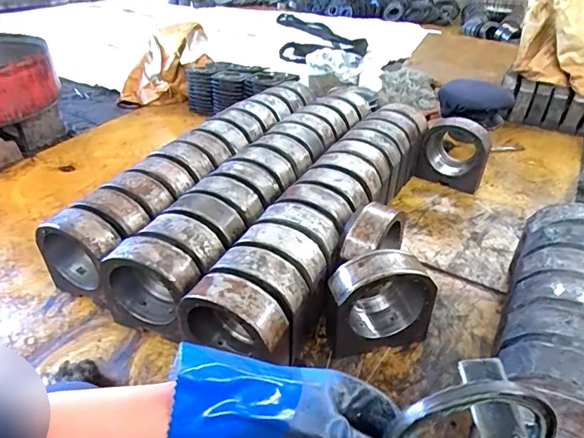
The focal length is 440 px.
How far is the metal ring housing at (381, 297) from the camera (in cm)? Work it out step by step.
Edge pixels: (326, 304), (434, 304)
Real span: about 25.1 cm
Span in pixels = 434 - 326 = 108 px
Distance = focal length * real span / span in pixels = 440 * 25.1 / 108 = 102.3 cm
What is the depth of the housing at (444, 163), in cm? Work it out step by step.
Edge pixels: (465, 118), (443, 184)
Real span: about 25.0 cm
Span in pixels = sqrt((465 - 443)^2 + (184 - 118)^2) = 70 px
Distance = focal length * real span / span in pixels = 440 * 25.0 / 70 = 157.1 cm
